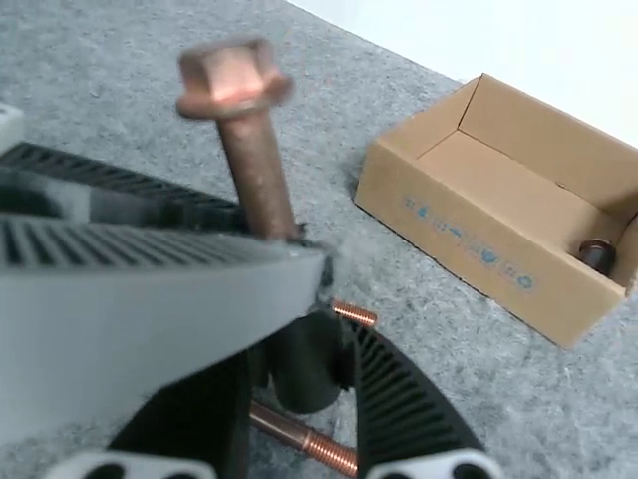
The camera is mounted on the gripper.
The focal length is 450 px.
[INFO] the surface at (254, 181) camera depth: 3.1 inches
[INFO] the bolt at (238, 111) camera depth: 2.8 inches
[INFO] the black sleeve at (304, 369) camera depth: 4.5 inches
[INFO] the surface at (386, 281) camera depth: 10.1 inches
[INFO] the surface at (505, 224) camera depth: 9.0 inches
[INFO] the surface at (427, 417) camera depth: 3.5 inches
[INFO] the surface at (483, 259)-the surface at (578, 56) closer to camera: the surface at (483, 259)
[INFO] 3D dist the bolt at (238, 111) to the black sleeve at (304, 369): 2.7 inches
